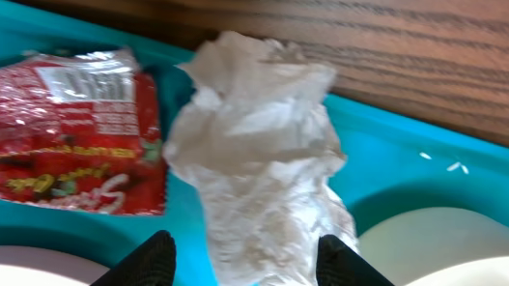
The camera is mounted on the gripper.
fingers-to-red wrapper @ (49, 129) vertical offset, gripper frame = Up by 20 mm
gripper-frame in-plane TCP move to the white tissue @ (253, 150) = Right by 3 mm and up by 20 mm
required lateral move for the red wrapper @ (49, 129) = Left
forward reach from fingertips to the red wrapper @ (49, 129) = 41 mm
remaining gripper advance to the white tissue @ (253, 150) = 25 mm
